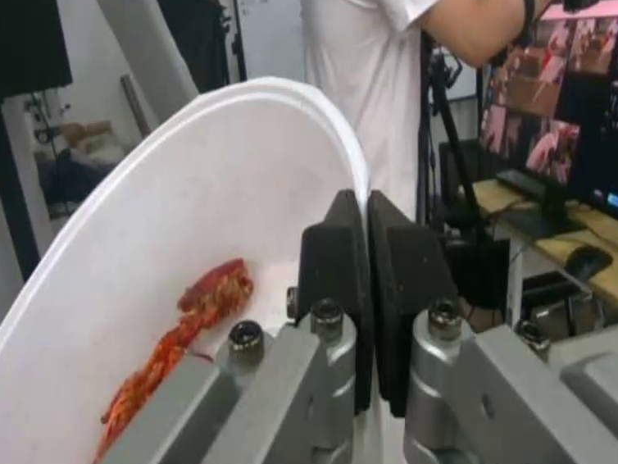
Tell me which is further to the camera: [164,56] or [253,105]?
[164,56]

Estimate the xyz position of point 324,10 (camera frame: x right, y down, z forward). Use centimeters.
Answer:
(3.3, -35.3, 83.3)

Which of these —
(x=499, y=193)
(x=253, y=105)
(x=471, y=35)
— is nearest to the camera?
(x=253, y=105)

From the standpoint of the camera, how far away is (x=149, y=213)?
238 mm

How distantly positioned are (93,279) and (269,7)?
2234 mm

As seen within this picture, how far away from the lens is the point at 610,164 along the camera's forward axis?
854 millimetres

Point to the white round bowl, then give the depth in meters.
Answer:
(178,253), 0.246 meters

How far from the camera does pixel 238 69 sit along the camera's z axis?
7.632 feet

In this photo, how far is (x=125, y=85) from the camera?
7.964 feet

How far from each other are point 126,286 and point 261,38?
2226 mm

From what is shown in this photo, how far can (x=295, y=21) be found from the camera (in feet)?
7.53

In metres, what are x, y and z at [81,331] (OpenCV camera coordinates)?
(-0.130, 0.043, 0.235)

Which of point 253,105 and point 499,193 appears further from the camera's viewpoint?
point 499,193

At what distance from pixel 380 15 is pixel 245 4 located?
1.62m

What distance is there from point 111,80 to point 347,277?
2684 millimetres

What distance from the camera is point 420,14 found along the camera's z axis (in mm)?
738

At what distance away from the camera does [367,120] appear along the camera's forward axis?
897mm

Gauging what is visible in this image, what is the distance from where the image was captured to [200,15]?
146.9cm
